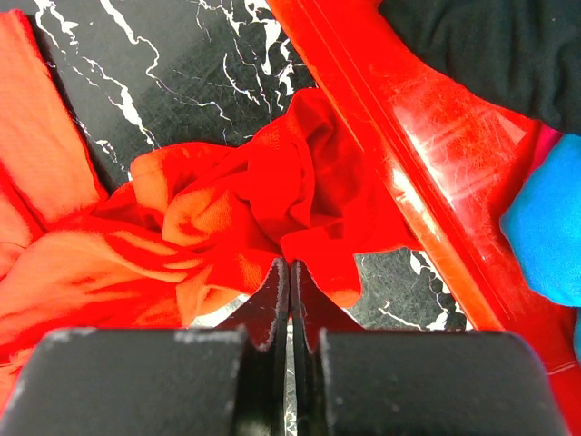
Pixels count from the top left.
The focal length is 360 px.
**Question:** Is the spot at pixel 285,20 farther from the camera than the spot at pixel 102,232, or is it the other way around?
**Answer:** The spot at pixel 102,232

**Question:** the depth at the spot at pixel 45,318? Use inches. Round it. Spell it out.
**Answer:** Twelve inches

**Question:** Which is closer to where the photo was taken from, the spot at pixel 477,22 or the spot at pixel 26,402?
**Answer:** The spot at pixel 26,402

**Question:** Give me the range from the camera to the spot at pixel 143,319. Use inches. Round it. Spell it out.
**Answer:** Eleven inches

